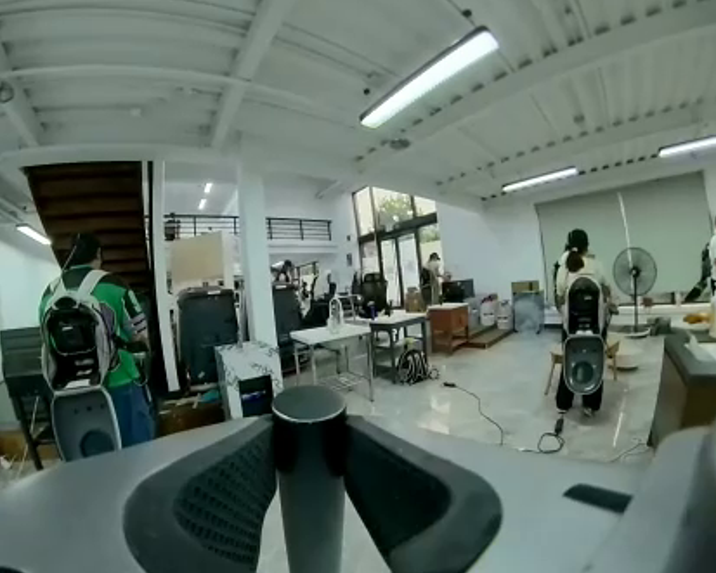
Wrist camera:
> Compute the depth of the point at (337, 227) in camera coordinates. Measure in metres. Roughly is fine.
The depth is 5.61 m.
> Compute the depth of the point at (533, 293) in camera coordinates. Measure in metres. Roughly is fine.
The depth is 5.06 m.
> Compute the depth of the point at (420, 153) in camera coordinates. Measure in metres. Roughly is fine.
The depth is 3.44 m.
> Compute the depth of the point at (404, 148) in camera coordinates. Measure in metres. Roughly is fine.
The depth is 2.45 m.
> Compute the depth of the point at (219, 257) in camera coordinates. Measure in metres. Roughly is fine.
The depth is 3.37 m.
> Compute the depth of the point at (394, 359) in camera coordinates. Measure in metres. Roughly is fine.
The depth is 3.24 m.
